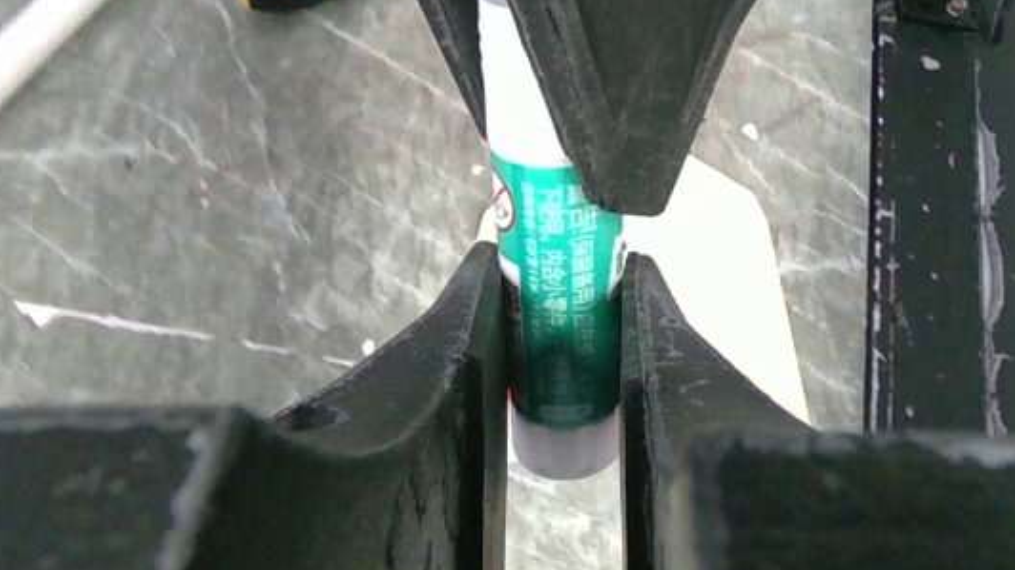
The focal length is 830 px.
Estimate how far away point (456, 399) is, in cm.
8.5
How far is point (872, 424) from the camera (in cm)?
42.2
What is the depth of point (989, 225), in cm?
47.3
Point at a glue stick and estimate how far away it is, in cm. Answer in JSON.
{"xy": [559, 231], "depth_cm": 11.5}
